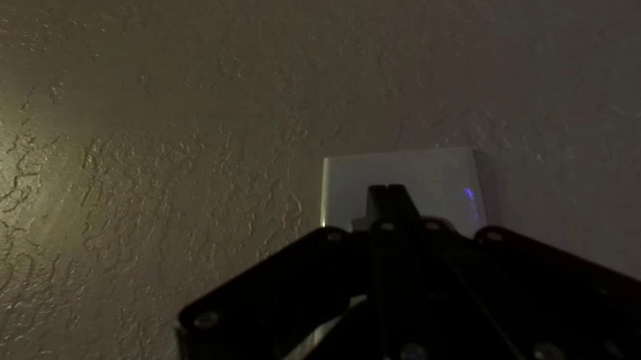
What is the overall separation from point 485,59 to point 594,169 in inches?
3.49

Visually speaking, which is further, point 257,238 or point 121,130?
point 121,130

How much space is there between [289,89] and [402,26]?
89 millimetres

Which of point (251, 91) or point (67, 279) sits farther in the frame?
point (251, 91)

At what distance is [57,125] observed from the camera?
286 mm

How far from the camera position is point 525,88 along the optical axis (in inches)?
8.31

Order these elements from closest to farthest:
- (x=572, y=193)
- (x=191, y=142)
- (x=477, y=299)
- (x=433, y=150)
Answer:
(x=477, y=299) < (x=572, y=193) < (x=433, y=150) < (x=191, y=142)

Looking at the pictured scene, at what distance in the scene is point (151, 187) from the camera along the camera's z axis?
234 mm

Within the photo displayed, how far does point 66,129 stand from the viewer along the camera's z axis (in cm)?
28.1

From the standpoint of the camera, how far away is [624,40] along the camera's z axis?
21.2 cm

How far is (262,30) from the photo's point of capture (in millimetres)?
289

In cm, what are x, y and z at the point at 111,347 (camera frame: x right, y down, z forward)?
(-10.4, 8.4, 18.8)

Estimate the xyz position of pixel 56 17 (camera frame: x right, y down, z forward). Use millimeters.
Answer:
(-259, -159, 371)

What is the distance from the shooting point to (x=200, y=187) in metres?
0.23

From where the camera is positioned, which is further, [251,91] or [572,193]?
[251,91]

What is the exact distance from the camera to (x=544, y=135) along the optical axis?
194mm

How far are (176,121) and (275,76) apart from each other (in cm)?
7.5

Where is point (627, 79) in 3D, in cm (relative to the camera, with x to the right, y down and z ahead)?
(16.2, -5.3, 19.9)

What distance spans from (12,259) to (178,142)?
0.395ft

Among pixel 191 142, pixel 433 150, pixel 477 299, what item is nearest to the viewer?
pixel 477 299

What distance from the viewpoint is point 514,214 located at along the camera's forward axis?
17.7 cm

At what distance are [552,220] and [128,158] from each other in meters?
0.25

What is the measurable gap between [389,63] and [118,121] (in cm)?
19.5
